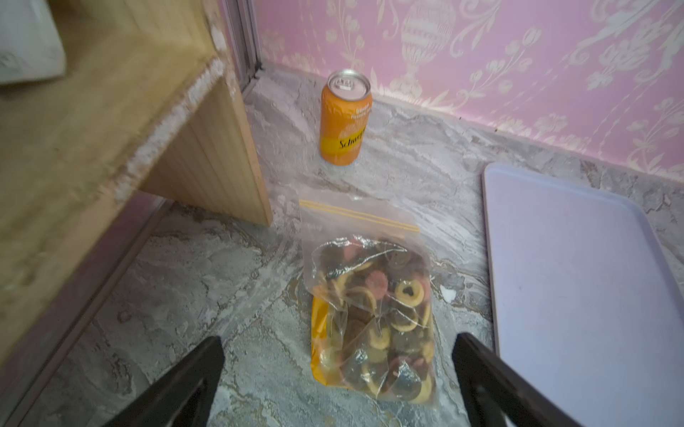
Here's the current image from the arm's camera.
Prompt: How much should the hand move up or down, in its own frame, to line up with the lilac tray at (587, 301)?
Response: Down: 0.157 m.

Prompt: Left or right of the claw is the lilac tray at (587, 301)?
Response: Right.

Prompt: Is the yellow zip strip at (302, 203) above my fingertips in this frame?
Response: Yes.

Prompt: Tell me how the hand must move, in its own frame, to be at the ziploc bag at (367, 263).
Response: Right: 0.032 m, down: 0.085 m and forward: 0.155 m.

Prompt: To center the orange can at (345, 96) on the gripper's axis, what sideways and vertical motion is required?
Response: Right: 0.008 m and up: 0.072 m.

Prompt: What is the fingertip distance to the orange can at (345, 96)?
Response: Approx. 0.255 m.

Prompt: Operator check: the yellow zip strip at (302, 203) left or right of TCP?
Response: Left.

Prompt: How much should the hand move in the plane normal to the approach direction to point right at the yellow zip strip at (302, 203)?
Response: Left: 0.051 m and down: 0.057 m.

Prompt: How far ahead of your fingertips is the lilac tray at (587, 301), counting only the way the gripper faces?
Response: Approx. 0.169 m.

